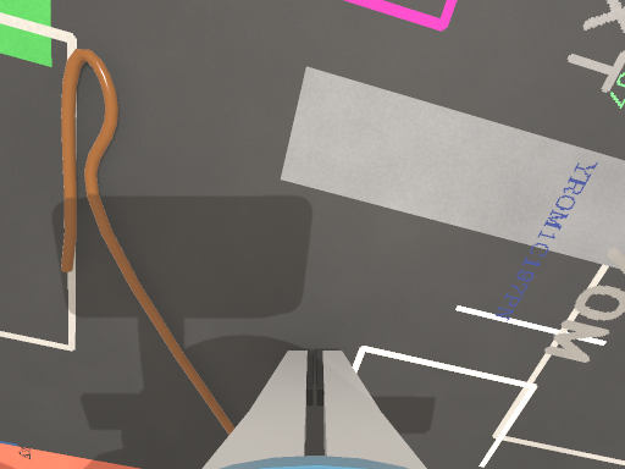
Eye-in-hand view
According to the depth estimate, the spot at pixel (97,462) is thirteen centimetres from the camera.
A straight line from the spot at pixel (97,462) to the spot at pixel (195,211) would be twelve centimetres long.
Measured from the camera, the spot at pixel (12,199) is nine centimetres away.
